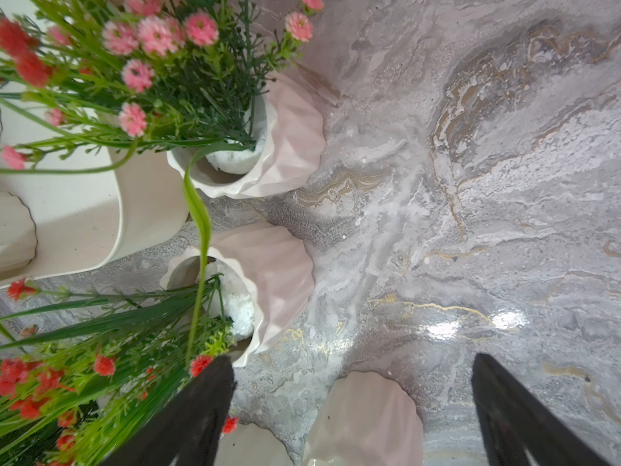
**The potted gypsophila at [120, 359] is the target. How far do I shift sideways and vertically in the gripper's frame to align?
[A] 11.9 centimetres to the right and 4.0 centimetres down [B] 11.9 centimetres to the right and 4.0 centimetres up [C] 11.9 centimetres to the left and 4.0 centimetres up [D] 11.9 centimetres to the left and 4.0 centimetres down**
D

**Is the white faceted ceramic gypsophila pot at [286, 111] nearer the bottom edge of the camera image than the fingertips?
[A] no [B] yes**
A

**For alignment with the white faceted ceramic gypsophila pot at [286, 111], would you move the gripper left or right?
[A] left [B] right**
A

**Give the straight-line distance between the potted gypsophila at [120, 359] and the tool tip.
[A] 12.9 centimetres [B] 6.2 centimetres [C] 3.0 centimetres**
A

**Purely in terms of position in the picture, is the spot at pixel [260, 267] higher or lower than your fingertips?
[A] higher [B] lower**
A

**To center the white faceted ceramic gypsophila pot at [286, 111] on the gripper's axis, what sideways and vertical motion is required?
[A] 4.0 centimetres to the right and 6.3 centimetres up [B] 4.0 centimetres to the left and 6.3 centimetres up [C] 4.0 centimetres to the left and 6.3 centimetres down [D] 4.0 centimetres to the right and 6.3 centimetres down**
B

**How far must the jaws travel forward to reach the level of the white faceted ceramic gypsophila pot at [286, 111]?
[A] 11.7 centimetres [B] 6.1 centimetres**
A

